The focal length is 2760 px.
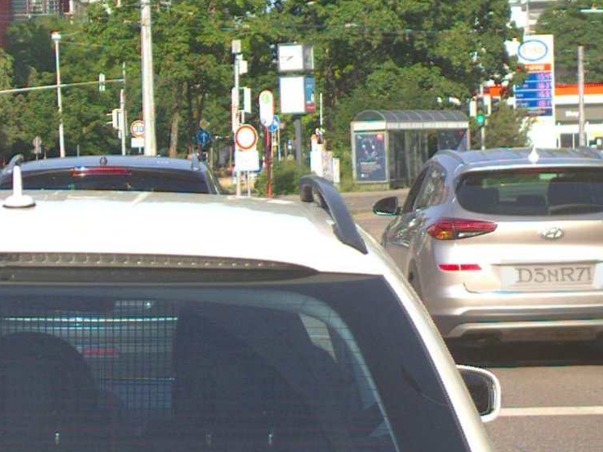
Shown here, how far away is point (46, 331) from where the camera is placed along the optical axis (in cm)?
384

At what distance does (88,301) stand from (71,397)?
0.18m

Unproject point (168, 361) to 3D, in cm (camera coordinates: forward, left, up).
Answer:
(356, 17, -17)

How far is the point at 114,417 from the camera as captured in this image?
3.77 m

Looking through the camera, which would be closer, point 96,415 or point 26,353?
point 96,415

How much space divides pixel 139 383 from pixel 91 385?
17cm

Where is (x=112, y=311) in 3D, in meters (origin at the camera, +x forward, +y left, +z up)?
(3.87, 0.27, -0.12)

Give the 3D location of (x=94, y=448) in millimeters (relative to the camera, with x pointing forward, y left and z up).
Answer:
(3672, 275, -294)

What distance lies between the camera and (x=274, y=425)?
142 inches

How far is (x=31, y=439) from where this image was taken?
12.1ft

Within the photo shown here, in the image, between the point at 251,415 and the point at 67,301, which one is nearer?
the point at 251,415

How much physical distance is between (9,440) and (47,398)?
0.19m

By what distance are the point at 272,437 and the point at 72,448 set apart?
268mm

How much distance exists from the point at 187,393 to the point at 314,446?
0.19m

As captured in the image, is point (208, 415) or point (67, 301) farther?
point (67, 301)

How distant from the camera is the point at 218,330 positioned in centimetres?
389

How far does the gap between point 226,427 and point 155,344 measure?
22 cm

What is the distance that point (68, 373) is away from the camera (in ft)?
12.2

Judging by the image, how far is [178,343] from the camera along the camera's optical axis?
3.85m

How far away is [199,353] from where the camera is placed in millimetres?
3857

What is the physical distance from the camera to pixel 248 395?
3722mm
